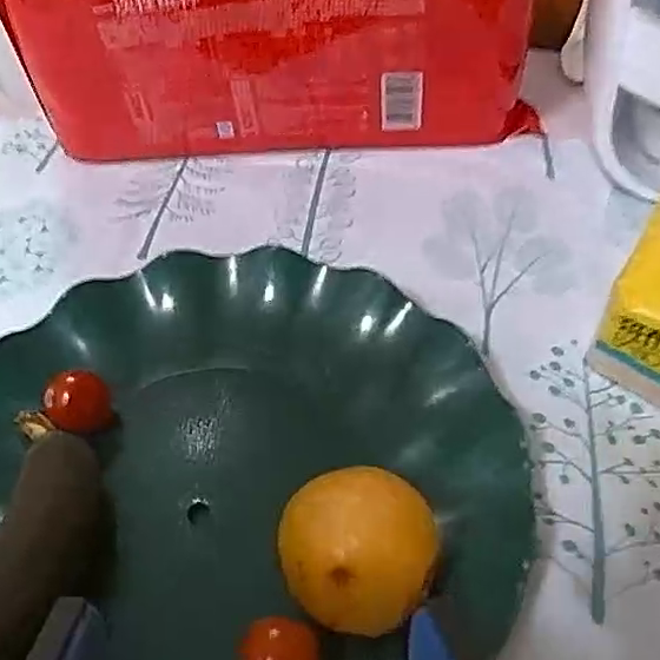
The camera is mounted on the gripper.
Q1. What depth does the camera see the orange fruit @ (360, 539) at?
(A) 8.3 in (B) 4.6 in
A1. A

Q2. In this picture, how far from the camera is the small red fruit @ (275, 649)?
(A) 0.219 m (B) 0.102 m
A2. A

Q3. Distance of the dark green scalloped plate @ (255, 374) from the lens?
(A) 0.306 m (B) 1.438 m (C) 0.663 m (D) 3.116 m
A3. A

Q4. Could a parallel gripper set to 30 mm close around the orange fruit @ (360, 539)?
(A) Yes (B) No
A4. B

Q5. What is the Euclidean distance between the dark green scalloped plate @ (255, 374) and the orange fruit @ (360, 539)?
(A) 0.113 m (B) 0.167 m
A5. A

